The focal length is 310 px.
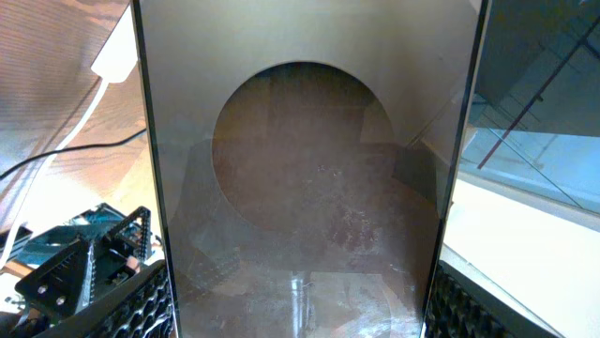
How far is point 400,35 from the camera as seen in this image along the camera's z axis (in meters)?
0.069

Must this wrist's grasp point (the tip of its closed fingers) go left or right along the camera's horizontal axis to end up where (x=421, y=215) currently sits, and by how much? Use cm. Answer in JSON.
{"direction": "right", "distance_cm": 3.5}

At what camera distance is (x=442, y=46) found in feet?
0.230

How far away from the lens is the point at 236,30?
6.8 centimetres

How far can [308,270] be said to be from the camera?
0.305 ft

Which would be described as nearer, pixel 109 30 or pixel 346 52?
pixel 346 52

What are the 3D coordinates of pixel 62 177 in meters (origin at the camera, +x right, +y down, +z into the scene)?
(-0.442, 0.015, 0.554)

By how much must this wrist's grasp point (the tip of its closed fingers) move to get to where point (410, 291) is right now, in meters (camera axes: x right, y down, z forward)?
(0.035, 0.005, 0.001)

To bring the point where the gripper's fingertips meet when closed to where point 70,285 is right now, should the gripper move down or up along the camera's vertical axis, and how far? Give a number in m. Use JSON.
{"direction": "down", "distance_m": 0.081}

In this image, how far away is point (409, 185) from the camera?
8.3 cm

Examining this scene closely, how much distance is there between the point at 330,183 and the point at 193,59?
0.046 m

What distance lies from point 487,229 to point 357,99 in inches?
77.04

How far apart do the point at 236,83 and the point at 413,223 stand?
2.43 inches

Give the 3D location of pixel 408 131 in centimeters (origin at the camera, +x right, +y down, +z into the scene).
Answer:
(2.7, -1.0, 7.8)

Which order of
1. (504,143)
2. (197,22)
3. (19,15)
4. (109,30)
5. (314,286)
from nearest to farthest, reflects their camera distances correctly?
(197,22) < (314,286) < (19,15) < (109,30) < (504,143)

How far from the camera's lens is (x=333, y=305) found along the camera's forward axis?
0.322ft

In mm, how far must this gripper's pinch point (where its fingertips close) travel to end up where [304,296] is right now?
7

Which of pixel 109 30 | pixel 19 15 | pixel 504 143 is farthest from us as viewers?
pixel 504 143

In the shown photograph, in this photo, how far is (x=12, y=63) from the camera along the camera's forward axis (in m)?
0.317

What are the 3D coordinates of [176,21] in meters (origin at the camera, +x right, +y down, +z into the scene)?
(-0.028, -0.033, 0.067)

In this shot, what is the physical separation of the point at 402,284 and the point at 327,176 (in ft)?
0.146

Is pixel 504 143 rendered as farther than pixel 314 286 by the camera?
Yes

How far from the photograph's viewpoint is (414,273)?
94 millimetres

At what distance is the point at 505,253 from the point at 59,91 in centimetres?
186.0

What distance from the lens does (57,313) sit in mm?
288

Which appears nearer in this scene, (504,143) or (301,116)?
(301,116)
